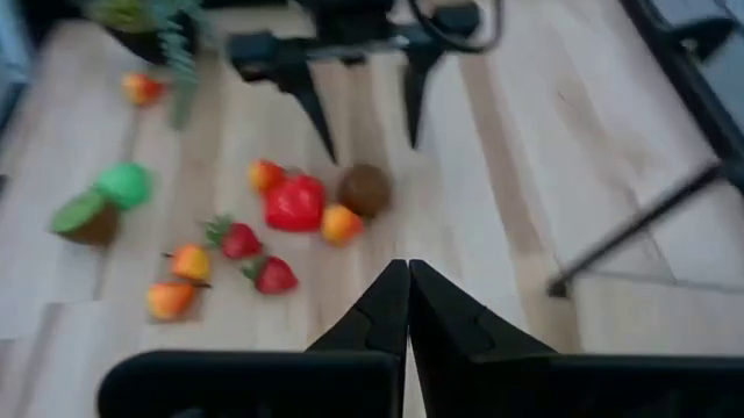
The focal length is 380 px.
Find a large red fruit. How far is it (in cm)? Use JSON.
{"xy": [295, 199], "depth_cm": 33.4}
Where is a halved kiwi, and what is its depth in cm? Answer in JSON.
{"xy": [86, 220], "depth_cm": 31.1}
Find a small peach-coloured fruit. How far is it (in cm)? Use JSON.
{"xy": [342, 226], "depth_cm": 31.9}
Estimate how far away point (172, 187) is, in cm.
36.8
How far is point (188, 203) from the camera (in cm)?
36.0
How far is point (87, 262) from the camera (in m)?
0.333
